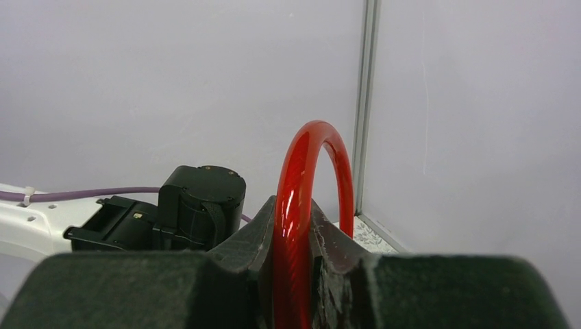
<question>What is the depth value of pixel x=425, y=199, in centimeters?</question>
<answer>72.2 cm</answer>
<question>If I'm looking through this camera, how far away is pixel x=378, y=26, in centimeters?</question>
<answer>73.8 cm</answer>
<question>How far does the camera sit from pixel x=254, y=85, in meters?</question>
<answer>0.701 m</answer>
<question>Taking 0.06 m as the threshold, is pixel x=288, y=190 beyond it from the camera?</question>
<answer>yes</answer>
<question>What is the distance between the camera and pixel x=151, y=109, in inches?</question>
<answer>24.7 in</answer>
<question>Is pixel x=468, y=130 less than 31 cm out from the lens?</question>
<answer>no</answer>
